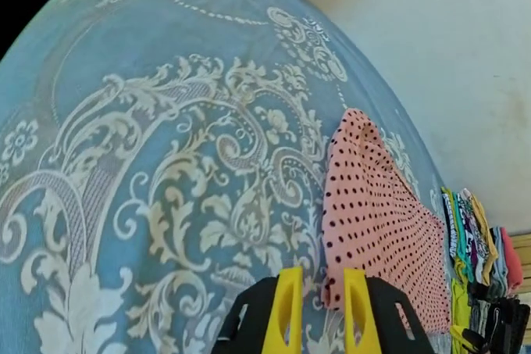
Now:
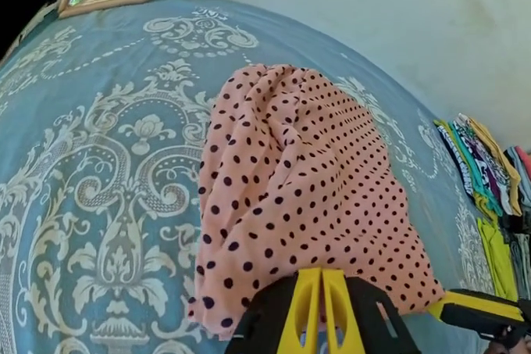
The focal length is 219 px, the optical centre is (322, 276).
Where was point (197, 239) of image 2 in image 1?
[303, 231]
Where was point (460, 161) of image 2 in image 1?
[452, 227]
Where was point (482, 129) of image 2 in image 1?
[479, 207]
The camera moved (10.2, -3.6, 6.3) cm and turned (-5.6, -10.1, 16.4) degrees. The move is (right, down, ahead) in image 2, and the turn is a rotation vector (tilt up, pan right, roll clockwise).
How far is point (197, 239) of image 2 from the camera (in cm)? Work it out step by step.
Same point in image 1: (303, 231)
Lens distortion: too large to triangulate
Estimated depth ~ 15.3 cm
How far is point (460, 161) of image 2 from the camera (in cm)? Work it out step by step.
Same point in image 1: (452, 227)
Lens distortion: too large to triangulate
Estimated depth ~ 62.5 cm
